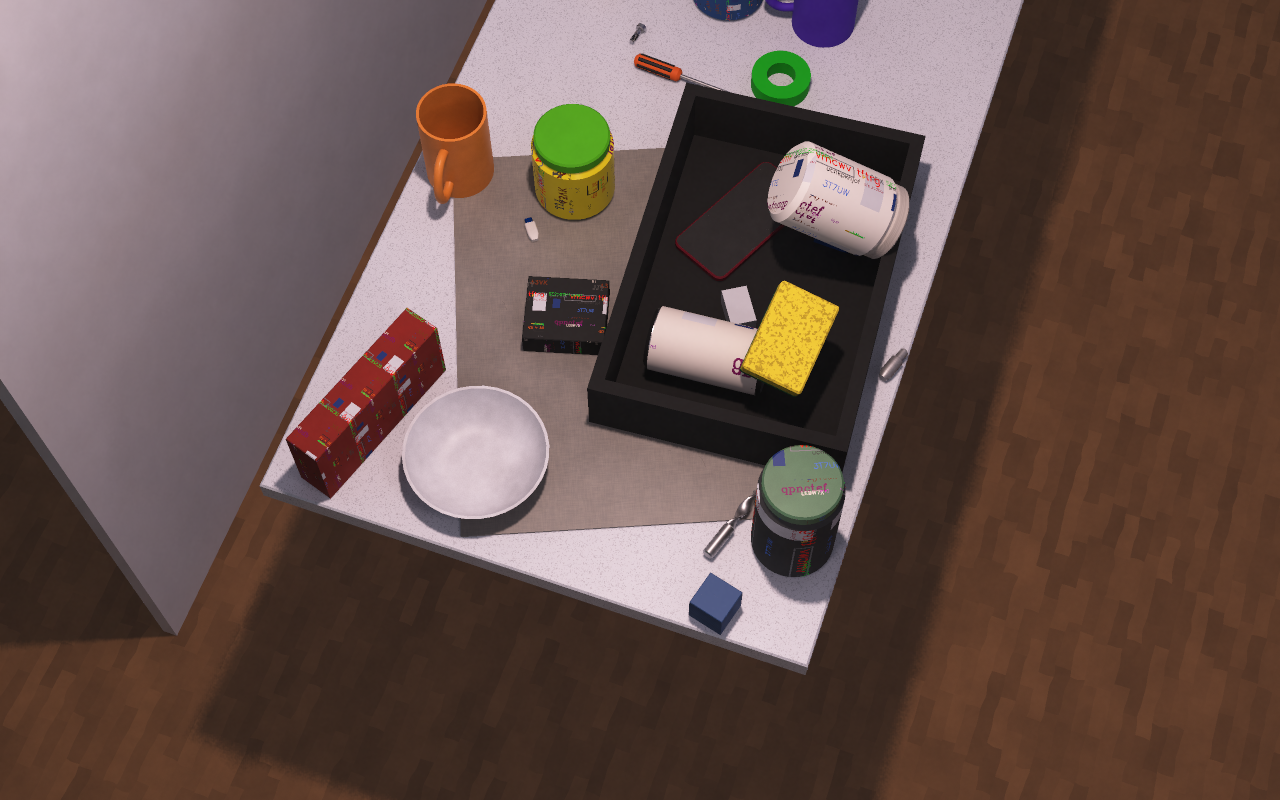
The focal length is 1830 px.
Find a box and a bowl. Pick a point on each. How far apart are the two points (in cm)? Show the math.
Box: at (565, 315), depth ~ 188.3 cm
Bowl: at (475, 452), depth ~ 184.1 cm
Offset in the image plane ~ 16.5 cm
Depth offset = 188.3 - 184.1 = 4.2 cm
Straight-line distance = sqrt(offset in the image plane**2 + depth offset**2) = sqrt(16.5**2 + 4.2**2) = 17.0 cm
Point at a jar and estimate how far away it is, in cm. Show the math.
Location: (797, 510)
Edges: (755, 502), (839, 519)
Apparent span = sqrt((839 - 755)**2 + (519 - 502)**2) = 86 px
Actual span ~ 7.8 cm
Depth = focal length * actual span / apparent span = 1830 * 7.8 / 86 = 166.0 cm
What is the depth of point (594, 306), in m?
1.888
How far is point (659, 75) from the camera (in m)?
2.052
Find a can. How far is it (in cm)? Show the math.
Location: (700, 349)
Edges: (647, 336), (743, 358)
Apparent span = sqrt((743 - 647)**2 + (358 - 336)**2) = 98 px
Actual span ~ 9.9 cm
Depth = focal length * actual span / apparent span = 1830 * 9.9 / 98 = 184.9 cm
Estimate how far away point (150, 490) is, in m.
2.227
